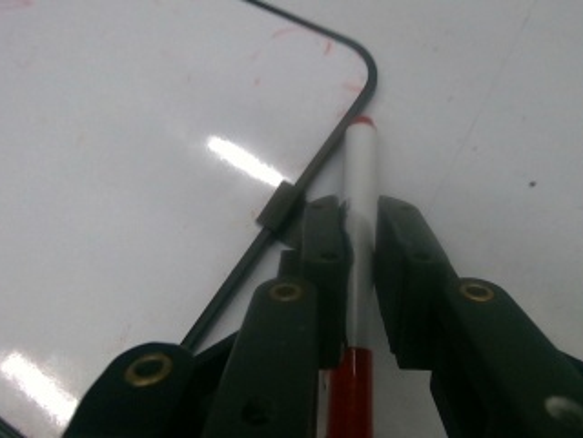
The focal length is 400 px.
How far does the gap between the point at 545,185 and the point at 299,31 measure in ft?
0.348

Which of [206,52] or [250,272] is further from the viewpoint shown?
[206,52]

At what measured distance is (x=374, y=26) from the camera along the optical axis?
0.520ft

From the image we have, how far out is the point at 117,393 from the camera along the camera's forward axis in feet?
0.182

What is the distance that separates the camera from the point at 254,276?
0.117 meters

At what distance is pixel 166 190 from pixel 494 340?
0.104 meters

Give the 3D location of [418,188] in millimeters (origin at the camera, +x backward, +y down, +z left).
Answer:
(-127, -10, -42)

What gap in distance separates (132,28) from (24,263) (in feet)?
0.317

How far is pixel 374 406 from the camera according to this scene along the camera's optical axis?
9.0cm

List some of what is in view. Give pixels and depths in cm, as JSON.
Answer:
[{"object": "marker", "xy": [359, 183], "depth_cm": 10.8}]

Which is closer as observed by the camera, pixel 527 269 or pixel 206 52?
pixel 527 269

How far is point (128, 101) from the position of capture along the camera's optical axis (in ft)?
0.474

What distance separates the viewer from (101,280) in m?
0.118

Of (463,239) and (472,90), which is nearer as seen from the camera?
(463,239)

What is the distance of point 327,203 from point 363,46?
8.5 centimetres

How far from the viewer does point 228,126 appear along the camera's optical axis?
0.137 m

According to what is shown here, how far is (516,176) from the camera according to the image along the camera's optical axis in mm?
127

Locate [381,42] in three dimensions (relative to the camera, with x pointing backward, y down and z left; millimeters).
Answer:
(-155, -70, -36)
